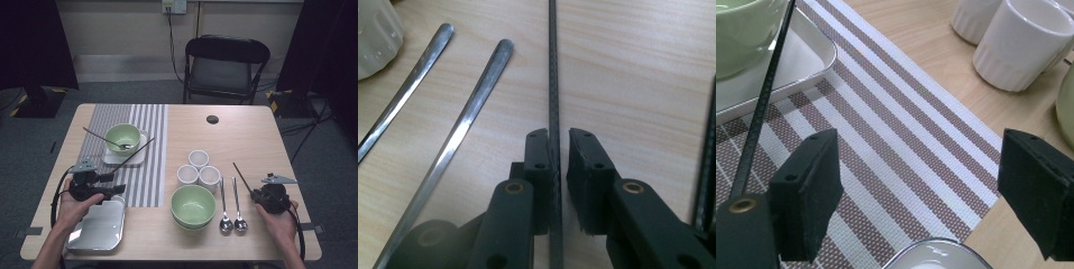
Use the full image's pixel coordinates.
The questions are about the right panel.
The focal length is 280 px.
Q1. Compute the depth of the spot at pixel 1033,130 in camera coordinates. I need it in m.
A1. That's 0.242 m.

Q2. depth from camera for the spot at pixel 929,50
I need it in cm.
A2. It's 27.3 cm away.

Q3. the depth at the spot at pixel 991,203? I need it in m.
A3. About 0.187 m from the camera.

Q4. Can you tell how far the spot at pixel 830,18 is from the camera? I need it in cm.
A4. Close to 26.4 cm.

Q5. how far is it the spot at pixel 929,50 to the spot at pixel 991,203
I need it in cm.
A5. The distance is about 15.8 cm.

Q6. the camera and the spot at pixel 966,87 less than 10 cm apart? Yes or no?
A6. no

